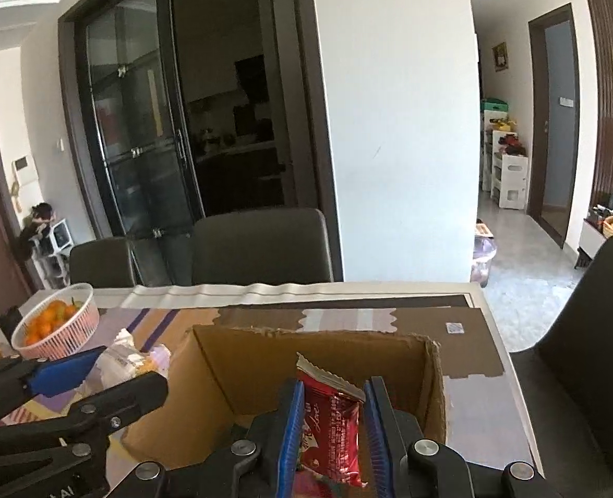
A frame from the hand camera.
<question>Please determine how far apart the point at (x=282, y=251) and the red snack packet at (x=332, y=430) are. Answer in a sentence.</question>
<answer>Going straight from the point at (x=282, y=251) to the red snack packet at (x=332, y=430) covers 64.5 centimetres.</answer>
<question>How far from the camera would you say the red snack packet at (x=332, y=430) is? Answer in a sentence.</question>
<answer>The distance from the camera to the red snack packet at (x=332, y=430) is 11.5 centimetres.</answer>
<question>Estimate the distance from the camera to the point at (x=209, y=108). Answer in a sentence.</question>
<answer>In camera coordinates, the point at (x=209, y=108) has a depth of 340.0 centimetres.</answer>
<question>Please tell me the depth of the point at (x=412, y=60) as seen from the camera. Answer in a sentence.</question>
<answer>The depth of the point at (x=412, y=60) is 102.3 centimetres.</answer>
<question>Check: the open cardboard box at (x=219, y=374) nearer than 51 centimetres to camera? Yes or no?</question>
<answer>yes</answer>
